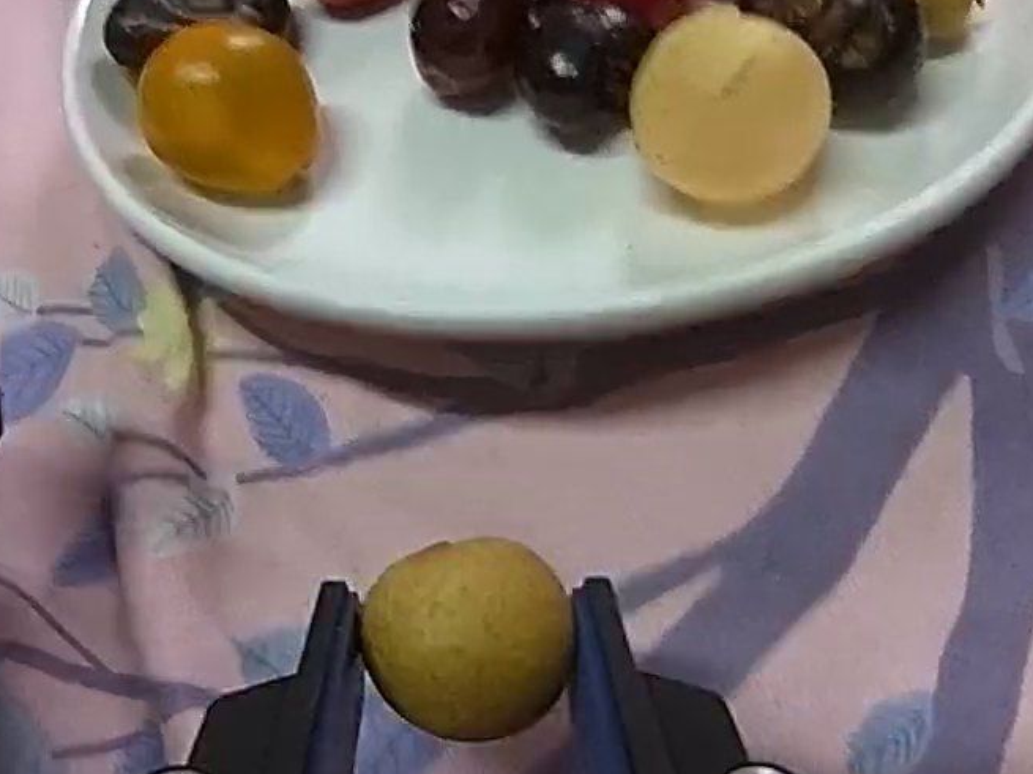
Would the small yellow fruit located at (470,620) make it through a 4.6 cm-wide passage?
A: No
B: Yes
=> B: Yes
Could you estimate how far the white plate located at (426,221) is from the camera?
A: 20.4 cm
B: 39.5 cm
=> A: 20.4 cm
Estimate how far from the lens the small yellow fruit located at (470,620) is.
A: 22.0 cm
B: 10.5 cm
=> B: 10.5 cm
